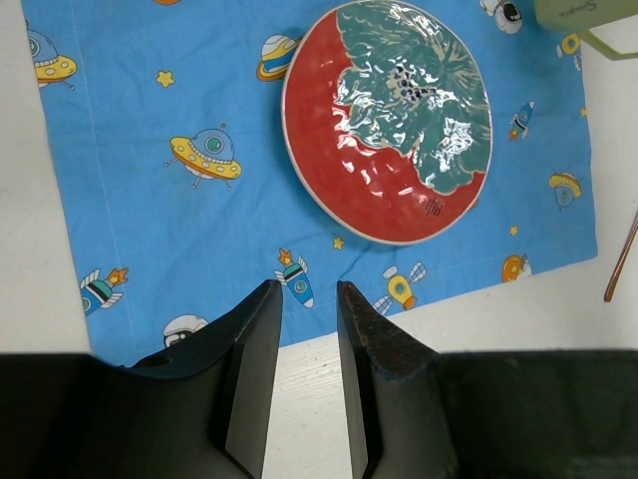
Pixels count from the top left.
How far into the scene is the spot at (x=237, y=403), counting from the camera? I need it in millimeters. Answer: In this image, the depth of the spot at (x=237, y=403) is roughly 76 millimeters.
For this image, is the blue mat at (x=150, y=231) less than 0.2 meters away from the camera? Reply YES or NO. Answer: NO
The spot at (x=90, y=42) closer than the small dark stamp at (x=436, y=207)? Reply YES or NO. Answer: YES
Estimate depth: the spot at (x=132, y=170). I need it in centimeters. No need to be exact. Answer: From where the picture was taken, the spot at (x=132, y=170) is about 29 centimeters away.
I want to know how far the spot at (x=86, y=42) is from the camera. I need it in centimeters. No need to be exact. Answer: The distance from the camera to the spot at (x=86, y=42) is 28 centimeters.
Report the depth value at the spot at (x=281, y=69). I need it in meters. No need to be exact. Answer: Seen from the camera, the spot at (x=281, y=69) lies at a depth of 0.33 meters.
